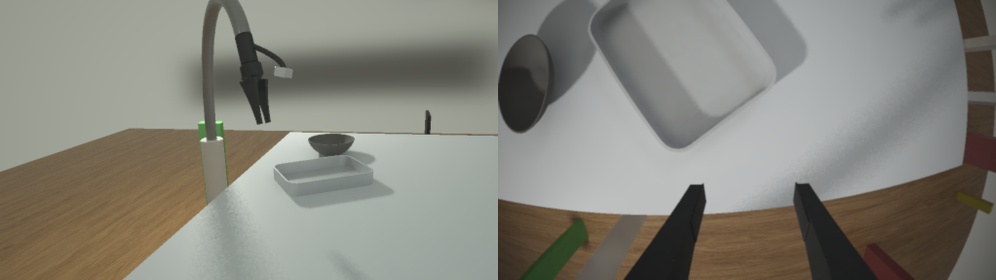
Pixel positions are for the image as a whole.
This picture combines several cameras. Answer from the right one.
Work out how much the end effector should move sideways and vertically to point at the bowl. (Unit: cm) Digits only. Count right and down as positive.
(-38.3, -8.0)
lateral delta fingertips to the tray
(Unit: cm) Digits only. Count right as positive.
-8.7
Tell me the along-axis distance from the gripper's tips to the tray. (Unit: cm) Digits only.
17.5
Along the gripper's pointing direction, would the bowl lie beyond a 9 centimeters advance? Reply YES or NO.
YES
